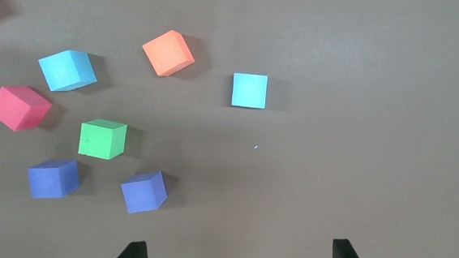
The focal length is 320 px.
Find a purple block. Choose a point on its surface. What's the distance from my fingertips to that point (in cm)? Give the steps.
Where the fingertips would meet: at (240, 245), depth: about 16.4 cm
Purple block: at (144, 192), depth: about 59.3 cm
Ahead = object depth - fingertip depth = 59.3 - 16.4 = 42.9 cm
Right of the fingertips: about -21.0 cm
Down from the fingertips: about 5.7 cm
Total distance = sqrt(ahead^2 + right^2 + down^2) = sqrt(42.9^2 + (-21.0)^2 + 5.7^2) = 48.1 cm
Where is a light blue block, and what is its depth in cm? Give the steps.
Position in the image: (249, 87)
Edge pixels: (233, 89), (266, 92)
Size in pixels = sqrt((266 - 233)^2 + (92 - 89)^2) = 33 px
Actual size: about 6.0 cm
Depth = focal length * actual size / size in pixels = 320 * 6.0 / 33 = 58.2 cm
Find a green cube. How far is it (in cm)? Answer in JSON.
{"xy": [103, 137], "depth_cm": 58.0}
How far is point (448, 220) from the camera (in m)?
0.657
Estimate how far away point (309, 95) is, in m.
0.622
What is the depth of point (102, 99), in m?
0.631
